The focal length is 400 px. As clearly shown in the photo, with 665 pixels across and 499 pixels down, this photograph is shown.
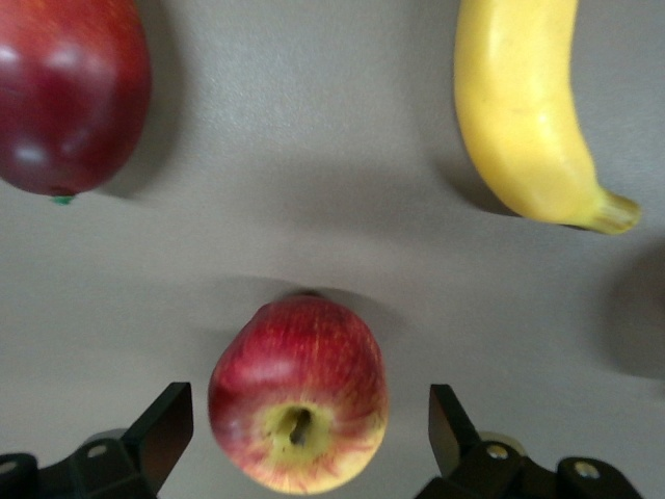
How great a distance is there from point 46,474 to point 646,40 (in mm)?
257

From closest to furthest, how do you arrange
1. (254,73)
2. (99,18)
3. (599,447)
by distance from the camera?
1. (99,18)
2. (254,73)
3. (599,447)

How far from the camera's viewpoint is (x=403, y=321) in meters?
0.200

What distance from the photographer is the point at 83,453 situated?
0.103 metres

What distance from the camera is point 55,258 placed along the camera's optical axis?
194mm

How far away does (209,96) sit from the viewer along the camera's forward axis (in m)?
0.174

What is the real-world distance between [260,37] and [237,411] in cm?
14.8

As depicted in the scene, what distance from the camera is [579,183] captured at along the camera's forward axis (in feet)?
0.507

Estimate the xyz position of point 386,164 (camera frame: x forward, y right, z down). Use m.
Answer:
(0.181, 0.022, -0.040)

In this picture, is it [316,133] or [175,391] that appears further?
[316,133]

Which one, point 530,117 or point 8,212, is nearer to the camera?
point 530,117

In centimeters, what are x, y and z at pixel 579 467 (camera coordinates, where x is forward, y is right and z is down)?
(9.6, 5.9, 5.2)

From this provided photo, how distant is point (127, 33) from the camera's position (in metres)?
0.135

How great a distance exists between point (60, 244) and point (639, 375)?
0.298 metres

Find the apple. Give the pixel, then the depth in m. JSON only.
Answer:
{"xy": [299, 406], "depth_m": 0.147}

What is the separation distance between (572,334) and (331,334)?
13.1cm

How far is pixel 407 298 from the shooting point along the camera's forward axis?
0.197 meters

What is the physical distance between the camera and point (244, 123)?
176 mm
